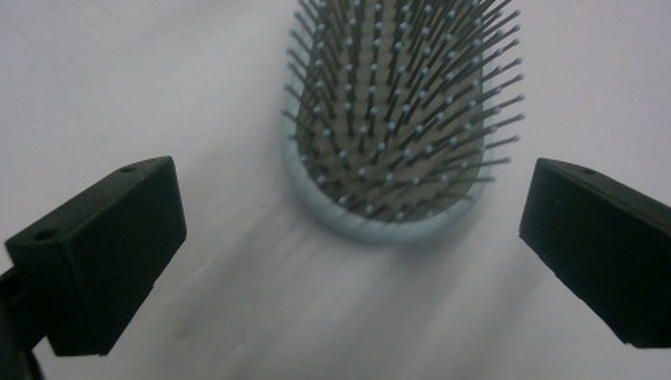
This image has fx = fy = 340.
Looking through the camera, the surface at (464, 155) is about 10.2cm away.
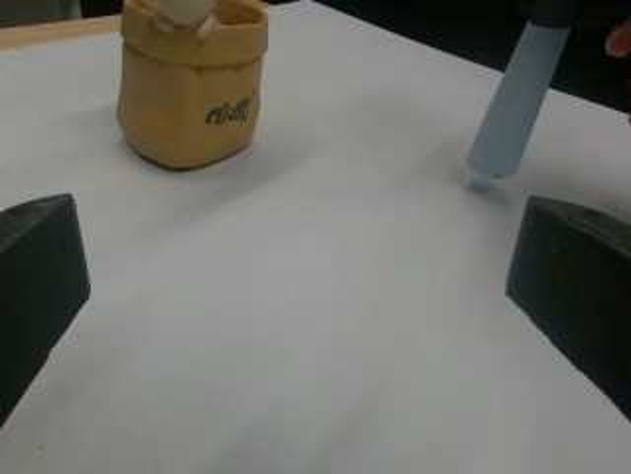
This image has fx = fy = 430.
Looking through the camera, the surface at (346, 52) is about 46.7cm away.
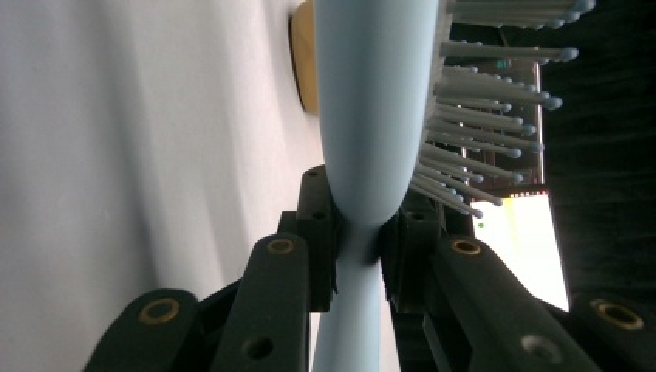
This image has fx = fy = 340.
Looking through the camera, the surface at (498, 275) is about 6.2cm away.
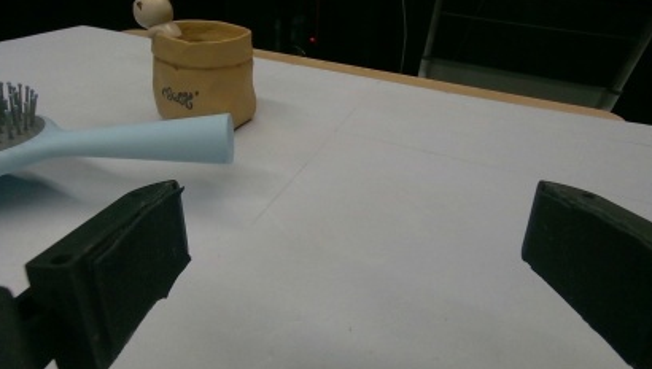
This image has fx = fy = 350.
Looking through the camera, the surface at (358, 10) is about 167.5cm away.
